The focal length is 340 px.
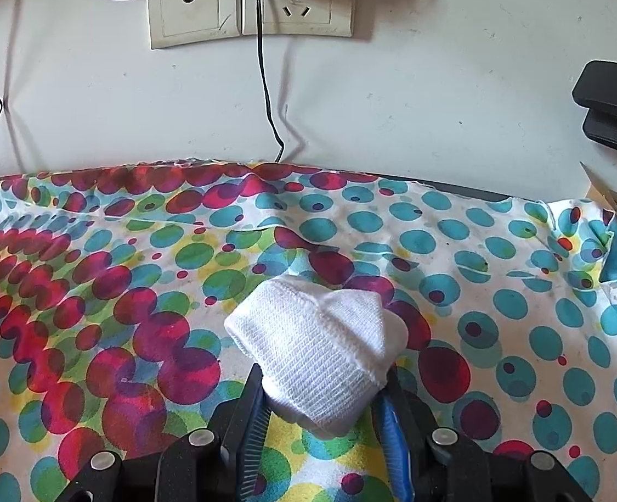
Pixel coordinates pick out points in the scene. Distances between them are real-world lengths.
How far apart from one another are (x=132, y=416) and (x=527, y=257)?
26.1 cm

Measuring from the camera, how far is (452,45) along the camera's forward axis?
8.35 inches

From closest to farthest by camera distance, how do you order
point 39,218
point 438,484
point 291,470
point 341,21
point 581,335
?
point 438,484
point 291,470
point 581,335
point 341,21
point 39,218

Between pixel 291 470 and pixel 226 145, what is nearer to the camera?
pixel 291 470

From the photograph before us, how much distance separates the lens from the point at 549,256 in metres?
0.203

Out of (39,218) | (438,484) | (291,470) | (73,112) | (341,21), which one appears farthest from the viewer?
(73,112)

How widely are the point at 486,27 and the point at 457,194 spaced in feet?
0.487

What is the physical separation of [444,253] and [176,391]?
17.7 centimetres

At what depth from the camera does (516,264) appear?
0.662 feet

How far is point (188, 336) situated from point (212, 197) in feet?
0.424

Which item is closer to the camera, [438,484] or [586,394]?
[438,484]

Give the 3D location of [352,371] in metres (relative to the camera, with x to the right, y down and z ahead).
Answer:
(0.012, 0.033, 0.090)

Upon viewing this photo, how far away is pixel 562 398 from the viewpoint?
12.4 cm

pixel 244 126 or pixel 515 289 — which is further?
pixel 244 126

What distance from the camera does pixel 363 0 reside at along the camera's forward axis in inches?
7.95

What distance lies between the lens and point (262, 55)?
0.240m

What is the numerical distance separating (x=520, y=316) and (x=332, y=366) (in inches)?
5.55

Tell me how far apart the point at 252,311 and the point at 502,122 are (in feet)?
0.869

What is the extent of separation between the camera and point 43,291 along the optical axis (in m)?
0.183

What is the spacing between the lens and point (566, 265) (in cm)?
20.2

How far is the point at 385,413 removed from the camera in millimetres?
89

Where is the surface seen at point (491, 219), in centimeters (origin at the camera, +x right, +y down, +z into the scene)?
(14.6, -2.8, 24.2)

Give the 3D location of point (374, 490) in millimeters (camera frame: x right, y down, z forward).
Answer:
(24, 89, 101)
